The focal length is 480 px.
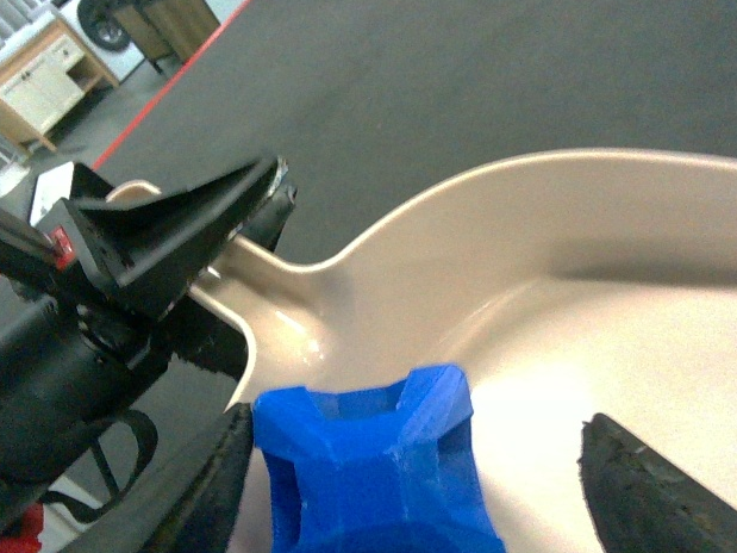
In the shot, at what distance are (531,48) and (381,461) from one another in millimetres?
598

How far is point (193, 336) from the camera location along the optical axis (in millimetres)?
184

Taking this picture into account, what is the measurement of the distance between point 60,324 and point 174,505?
120mm

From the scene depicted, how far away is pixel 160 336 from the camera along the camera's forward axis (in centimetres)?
17.7

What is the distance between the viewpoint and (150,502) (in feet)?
0.23

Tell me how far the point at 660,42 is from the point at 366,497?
0.55m

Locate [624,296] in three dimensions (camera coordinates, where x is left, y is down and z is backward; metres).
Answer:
(-0.094, 0.007, -0.174)

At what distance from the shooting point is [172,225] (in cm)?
17.9

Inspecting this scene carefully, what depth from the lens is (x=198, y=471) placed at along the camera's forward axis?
7.7cm

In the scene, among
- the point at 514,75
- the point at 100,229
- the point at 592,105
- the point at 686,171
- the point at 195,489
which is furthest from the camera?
the point at 514,75

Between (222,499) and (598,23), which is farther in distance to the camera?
(598,23)

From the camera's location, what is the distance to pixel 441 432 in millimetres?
90

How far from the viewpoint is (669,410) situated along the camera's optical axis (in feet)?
0.49

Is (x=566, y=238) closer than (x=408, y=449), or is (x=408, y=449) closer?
(x=408, y=449)

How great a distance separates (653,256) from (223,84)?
1.00 meters

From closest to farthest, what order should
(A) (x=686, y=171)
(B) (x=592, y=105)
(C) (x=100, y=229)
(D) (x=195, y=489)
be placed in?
(D) (x=195, y=489) → (A) (x=686, y=171) → (C) (x=100, y=229) → (B) (x=592, y=105)

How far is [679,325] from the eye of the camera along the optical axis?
161 mm

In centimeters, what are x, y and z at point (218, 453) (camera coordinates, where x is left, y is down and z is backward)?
(2.6, 3.1, -8.2)

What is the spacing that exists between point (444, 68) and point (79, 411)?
0.59 metres

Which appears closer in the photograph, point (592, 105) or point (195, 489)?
point (195, 489)

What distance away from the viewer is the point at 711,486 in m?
0.14

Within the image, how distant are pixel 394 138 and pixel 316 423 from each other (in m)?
0.52

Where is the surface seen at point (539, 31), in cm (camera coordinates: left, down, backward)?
(-20.6, -29.4, -57.4)
